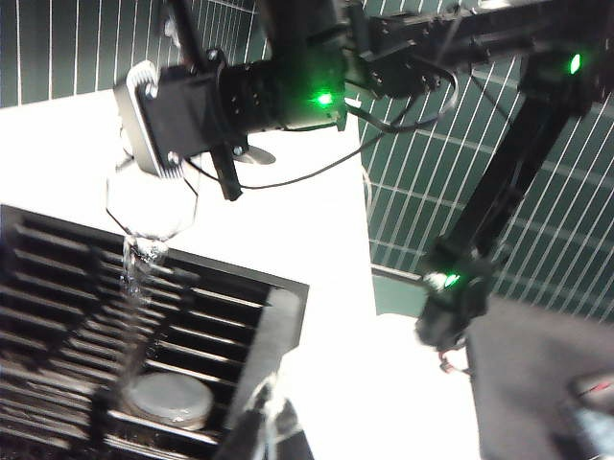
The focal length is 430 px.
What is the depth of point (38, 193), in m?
0.59
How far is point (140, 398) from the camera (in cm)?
39.0
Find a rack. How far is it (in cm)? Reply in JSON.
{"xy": [57, 316], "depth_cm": 48.2}
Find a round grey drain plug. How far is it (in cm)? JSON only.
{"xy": [168, 401], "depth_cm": 39.3}
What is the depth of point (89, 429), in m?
0.34
